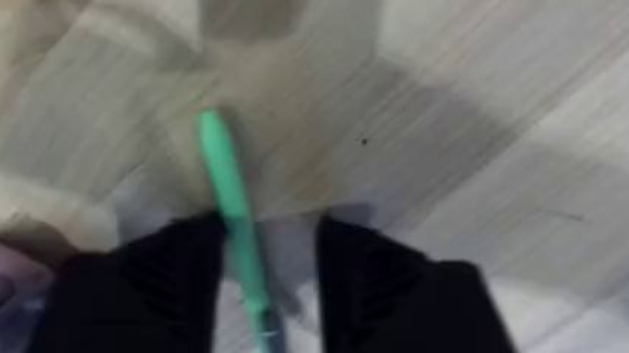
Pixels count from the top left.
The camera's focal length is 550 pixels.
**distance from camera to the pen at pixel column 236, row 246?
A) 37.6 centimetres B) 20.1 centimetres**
B) 20.1 centimetres

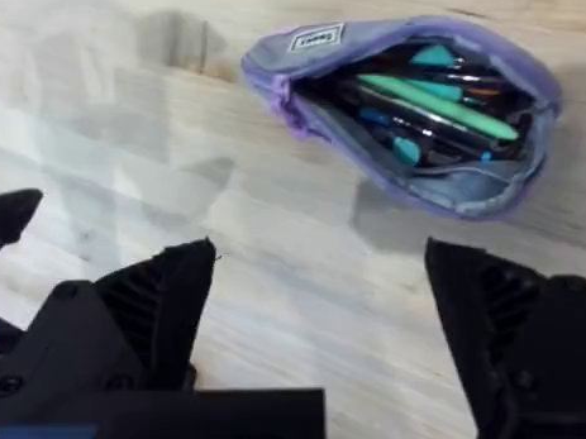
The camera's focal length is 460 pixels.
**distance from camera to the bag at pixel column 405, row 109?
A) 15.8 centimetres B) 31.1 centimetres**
B) 31.1 centimetres

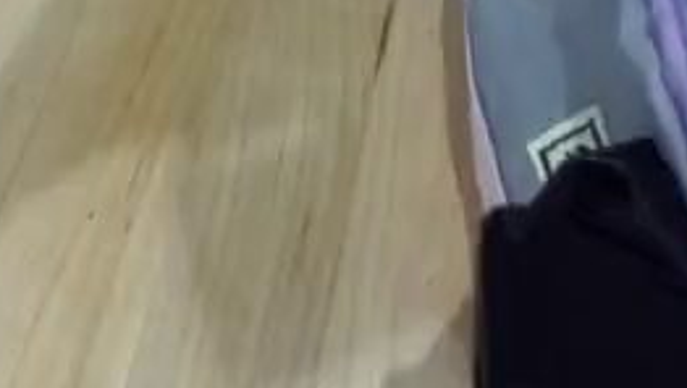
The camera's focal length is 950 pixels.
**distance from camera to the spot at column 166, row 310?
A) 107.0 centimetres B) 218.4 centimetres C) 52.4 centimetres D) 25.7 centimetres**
D) 25.7 centimetres

